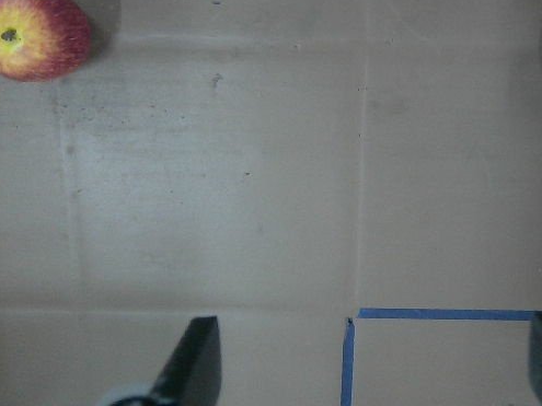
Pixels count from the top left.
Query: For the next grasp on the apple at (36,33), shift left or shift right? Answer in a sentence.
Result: Relative to the gripper, the apple at (36,33) is on the left.
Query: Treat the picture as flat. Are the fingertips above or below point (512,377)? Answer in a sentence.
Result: The fingertips appear above point (512,377) in the picture.
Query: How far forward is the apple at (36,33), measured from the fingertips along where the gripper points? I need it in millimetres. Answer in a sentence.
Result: The forward distance from the fingertips along the gripper's pointing direction to the apple at (36,33) is 203 mm.
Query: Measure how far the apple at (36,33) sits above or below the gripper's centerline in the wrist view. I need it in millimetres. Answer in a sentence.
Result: In the wrist view, the vertical jog that puts the tool tip in line with the apple at (36,33) is 112 mm up.
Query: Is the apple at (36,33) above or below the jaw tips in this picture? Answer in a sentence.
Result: In the picture, the apple at (36,33) is above the jaw tips.
